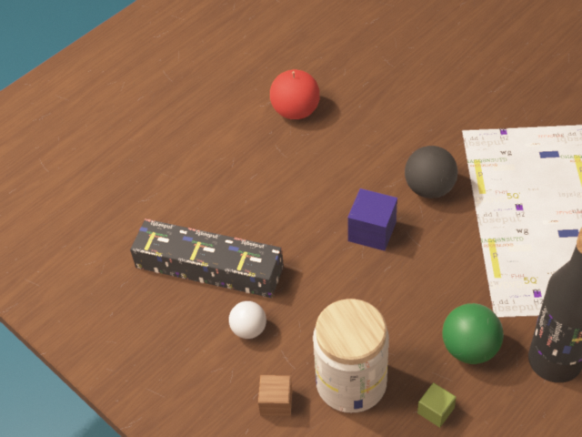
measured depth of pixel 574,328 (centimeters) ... 96.2
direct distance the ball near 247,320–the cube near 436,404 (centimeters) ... 22.9
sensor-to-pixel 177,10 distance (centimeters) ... 148.1
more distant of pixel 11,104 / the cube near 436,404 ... pixel 11,104
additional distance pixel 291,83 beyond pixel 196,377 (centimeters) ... 19.8
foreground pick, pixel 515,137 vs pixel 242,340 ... pixel 242,340
